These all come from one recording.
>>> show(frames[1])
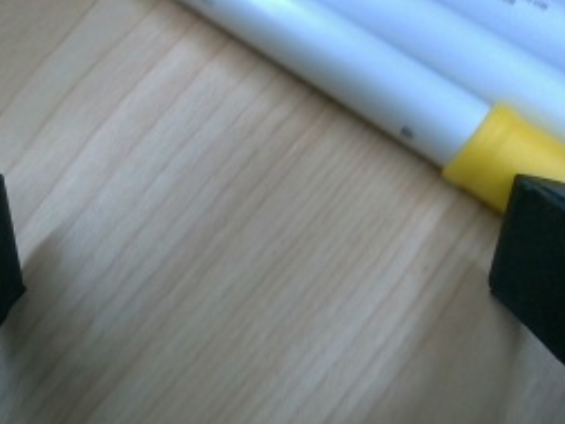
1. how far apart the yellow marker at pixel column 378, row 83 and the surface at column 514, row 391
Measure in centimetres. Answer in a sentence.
The real-world distance between the yellow marker at pixel column 378, row 83 and the surface at column 514, row 391 is approximately 6.5cm.
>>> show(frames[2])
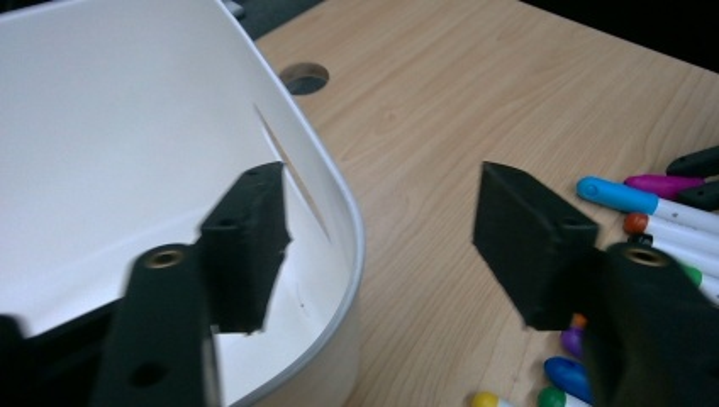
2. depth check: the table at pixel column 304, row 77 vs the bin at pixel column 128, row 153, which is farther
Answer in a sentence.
Between the bin at pixel column 128, row 153 and the table at pixel column 304, row 77, the one that lies farther from the camera is the table.
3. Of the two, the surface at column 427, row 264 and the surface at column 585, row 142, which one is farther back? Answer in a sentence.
Between the surface at column 585, row 142 and the surface at column 427, row 264, the one that lies farther from the camera is the surface at column 585, row 142.
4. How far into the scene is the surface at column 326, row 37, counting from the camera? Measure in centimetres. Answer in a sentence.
Along the camera's viewing axis, the surface at column 326, row 37 is 37.8cm out.
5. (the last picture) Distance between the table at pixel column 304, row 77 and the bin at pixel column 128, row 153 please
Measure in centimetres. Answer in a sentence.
Going straight from the table at pixel column 304, row 77 to the bin at pixel column 128, row 153 covers 17.8cm.
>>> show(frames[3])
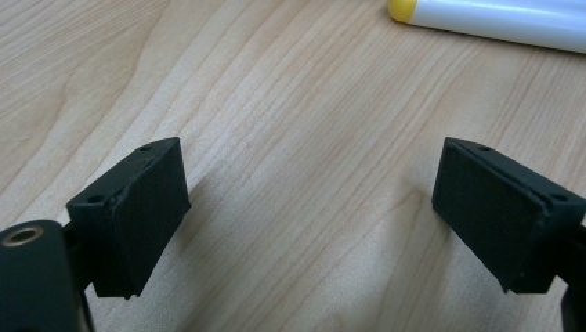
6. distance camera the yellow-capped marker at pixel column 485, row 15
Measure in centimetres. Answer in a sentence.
The scene depth at the yellow-capped marker at pixel column 485, row 15 is 11.9cm.
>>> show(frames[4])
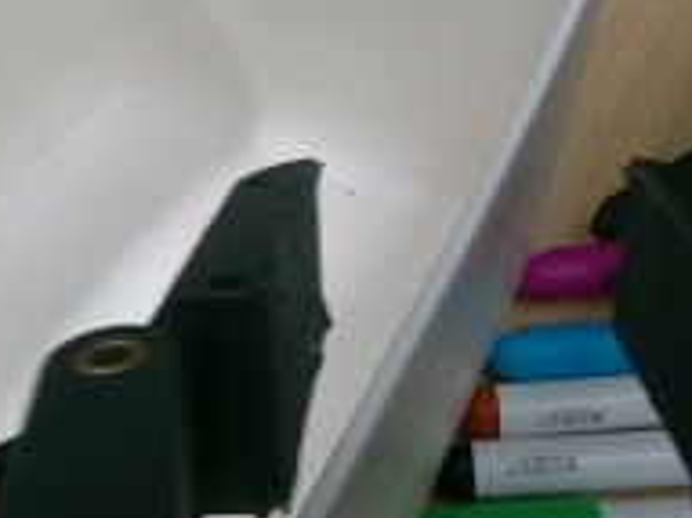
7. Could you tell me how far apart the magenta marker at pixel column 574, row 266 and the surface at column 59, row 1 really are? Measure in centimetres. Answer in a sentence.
The distance from the magenta marker at pixel column 574, row 266 to the surface at column 59, row 1 is 17.3cm.
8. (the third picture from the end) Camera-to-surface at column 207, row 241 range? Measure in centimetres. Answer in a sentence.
The camera sees the surface at column 207, row 241 at a depth of 7.6cm.
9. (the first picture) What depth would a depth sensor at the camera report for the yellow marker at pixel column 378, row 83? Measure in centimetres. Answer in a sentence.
The yellow marker at pixel column 378, row 83 appears at a camera distance of 10.4cm.
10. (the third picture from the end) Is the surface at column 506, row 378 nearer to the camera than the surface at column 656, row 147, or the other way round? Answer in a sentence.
In the comparison between the surface at column 656, row 147 and the surface at column 506, row 378, the closer to the camera is the surface at column 506, row 378.
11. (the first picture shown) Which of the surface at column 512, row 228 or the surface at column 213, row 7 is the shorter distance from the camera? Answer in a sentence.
From the camera's viewpoint, the closer of the surface at column 512, row 228 and the surface at column 213, row 7 is the surface at column 512, row 228.
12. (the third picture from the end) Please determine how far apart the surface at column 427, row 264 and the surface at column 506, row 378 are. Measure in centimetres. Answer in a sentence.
From the surface at column 427, row 264 to the surface at column 506, row 378 it is 7.7cm.
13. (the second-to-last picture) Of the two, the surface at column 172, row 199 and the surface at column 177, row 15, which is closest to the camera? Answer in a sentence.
The surface at column 172, row 199 and the surface at column 177, row 15 differ in depth, and the closer of them is the surface at column 172, row 199.
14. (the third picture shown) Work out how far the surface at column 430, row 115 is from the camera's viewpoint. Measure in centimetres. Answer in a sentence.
The surface at column 430, row 115 appears at a camera distance of 11.5cm.
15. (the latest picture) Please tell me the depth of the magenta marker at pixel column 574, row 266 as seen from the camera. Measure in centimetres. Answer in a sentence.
Looking through the camera, the magenta marker at pixel column 574, row 266 is about 23.0cm away.
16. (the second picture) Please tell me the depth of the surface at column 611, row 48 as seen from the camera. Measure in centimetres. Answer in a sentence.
The z-distance from the camera to the surface at column 611, row 48 is 35.9cm.
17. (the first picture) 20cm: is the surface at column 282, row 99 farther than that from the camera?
No.
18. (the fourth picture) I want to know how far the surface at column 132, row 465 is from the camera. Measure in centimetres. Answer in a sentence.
In camera coordinates, the surface at column 132, row 465 has a depth of 6.2cm.
